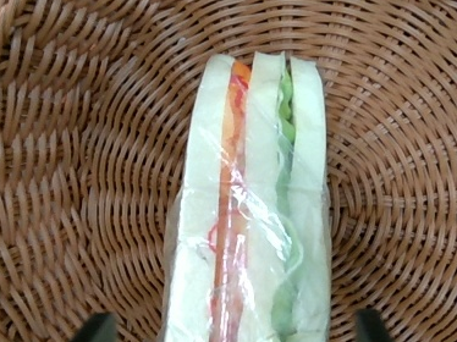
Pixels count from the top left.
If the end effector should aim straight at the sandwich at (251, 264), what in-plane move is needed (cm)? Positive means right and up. 1, 2
